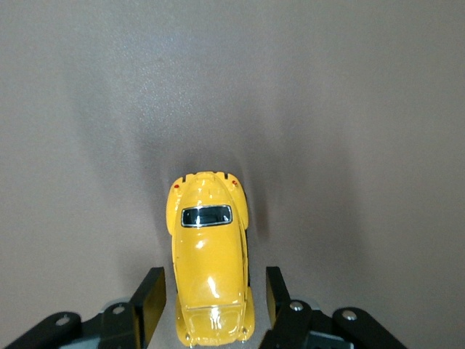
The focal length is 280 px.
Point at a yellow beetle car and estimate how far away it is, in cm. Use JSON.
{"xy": [207, 214], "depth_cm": 14.4}
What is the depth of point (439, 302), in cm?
20.0
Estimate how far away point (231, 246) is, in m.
0.14
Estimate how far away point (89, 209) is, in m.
0.18
